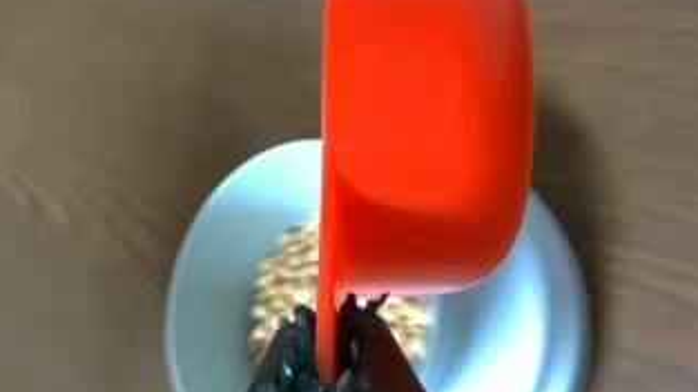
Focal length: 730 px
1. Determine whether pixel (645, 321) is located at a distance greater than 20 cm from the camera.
yes
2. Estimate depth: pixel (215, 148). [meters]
0.431
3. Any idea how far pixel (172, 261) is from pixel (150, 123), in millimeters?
102
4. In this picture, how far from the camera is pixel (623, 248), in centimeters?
28.5
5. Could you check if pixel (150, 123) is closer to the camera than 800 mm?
yes
